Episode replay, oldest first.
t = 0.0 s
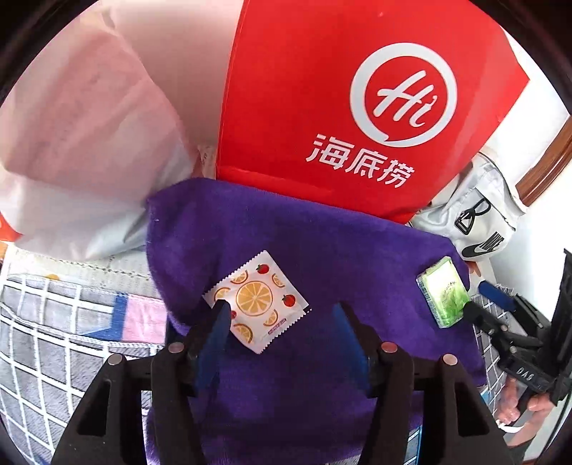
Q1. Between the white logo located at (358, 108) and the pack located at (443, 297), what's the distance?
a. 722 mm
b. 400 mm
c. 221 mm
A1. c

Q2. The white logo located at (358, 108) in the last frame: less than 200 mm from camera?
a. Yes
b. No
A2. a

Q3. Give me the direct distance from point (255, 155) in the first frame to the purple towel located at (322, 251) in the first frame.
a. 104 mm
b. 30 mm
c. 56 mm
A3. a

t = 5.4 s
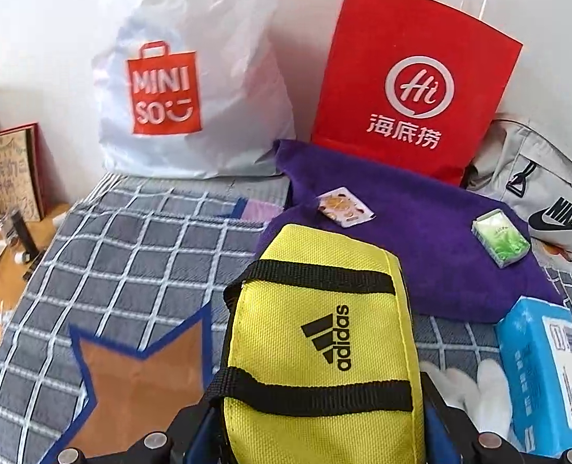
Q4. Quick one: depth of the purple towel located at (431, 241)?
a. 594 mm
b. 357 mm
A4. b

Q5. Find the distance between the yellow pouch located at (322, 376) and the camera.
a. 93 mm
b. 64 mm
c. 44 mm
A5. a

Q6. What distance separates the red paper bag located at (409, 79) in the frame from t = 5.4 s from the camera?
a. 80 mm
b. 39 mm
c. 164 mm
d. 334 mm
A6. d

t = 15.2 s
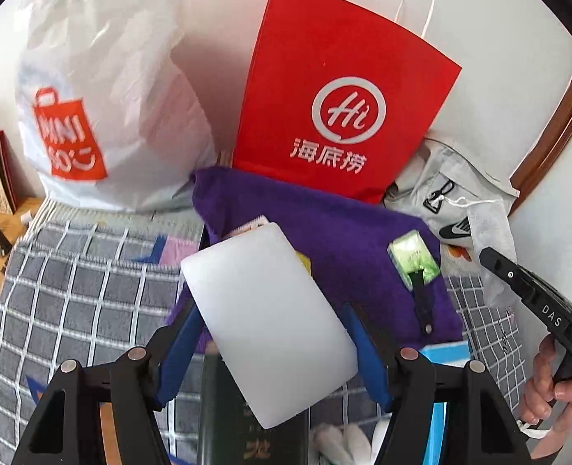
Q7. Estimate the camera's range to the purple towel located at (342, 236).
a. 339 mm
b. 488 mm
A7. a

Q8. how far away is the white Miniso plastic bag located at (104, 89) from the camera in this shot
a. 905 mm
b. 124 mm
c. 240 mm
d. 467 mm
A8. b

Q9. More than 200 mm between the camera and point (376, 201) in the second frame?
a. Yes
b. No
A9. a

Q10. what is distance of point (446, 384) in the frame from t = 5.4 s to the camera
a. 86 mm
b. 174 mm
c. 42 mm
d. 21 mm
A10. b

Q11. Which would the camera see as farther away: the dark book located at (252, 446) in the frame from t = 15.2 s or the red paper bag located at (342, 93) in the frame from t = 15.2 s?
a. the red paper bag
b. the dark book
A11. a

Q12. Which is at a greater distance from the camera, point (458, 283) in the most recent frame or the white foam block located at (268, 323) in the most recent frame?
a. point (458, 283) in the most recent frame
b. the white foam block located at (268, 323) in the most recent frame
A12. a

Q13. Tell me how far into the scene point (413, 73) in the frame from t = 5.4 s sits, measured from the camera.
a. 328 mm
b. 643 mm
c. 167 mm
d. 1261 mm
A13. a

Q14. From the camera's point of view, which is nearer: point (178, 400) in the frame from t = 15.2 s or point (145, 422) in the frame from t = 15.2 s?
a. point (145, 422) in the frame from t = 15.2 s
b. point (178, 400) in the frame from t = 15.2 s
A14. a

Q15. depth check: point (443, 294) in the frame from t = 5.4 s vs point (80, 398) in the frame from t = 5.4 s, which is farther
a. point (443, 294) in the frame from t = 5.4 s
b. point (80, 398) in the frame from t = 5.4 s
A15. a

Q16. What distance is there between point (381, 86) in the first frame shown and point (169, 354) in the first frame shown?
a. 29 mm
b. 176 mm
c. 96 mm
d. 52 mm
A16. b

